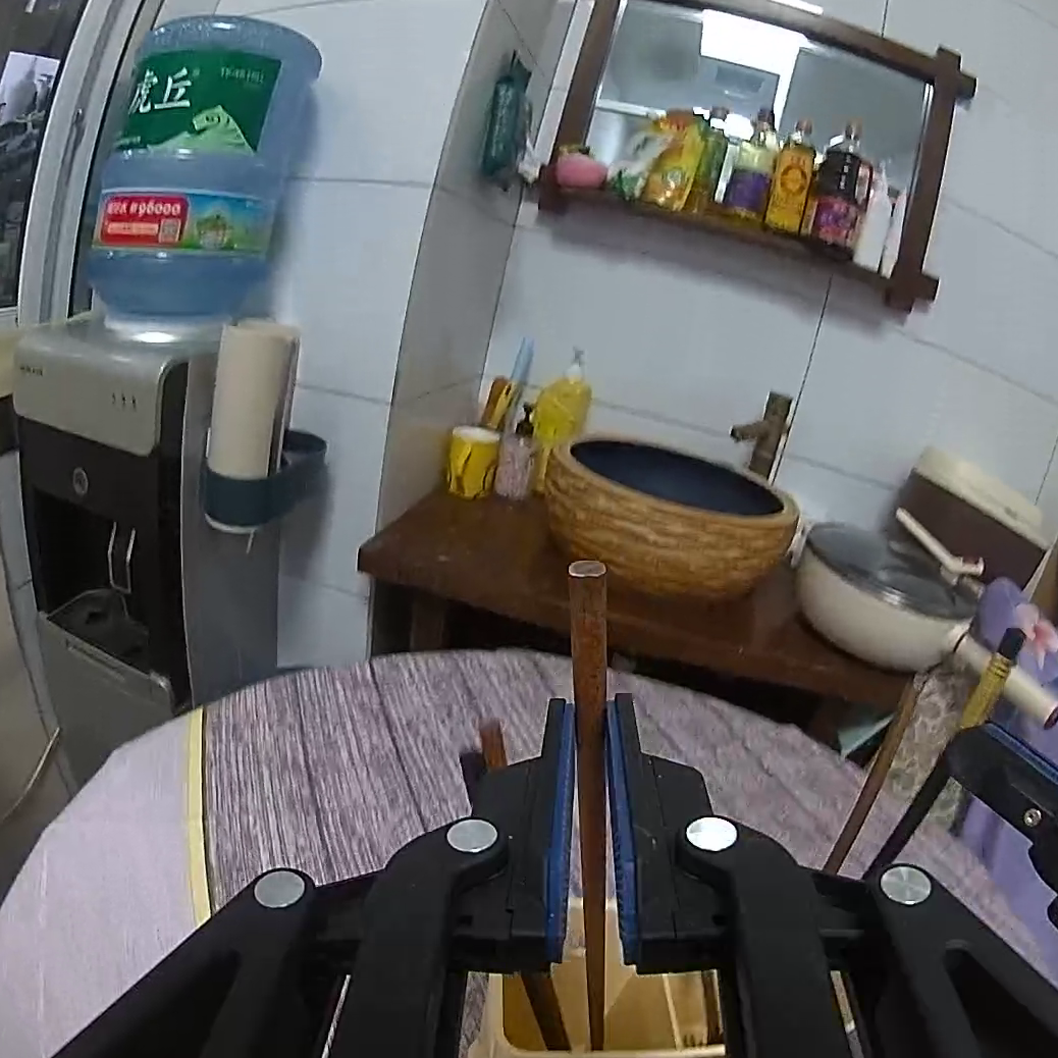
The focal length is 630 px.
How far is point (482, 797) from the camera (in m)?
0.090
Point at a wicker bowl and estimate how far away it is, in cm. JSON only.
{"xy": [680, 525], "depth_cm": 76.0}
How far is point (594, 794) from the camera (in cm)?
11.7
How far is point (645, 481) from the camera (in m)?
1.048
